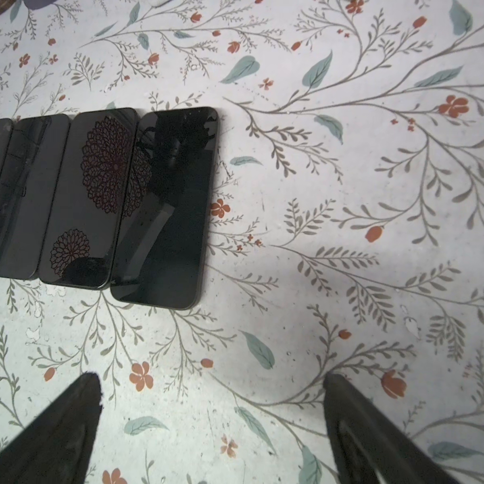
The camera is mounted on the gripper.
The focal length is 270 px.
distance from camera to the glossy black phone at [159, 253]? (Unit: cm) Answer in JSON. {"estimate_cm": 19.8}
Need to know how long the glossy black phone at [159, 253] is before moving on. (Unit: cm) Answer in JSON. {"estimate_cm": 14.6}
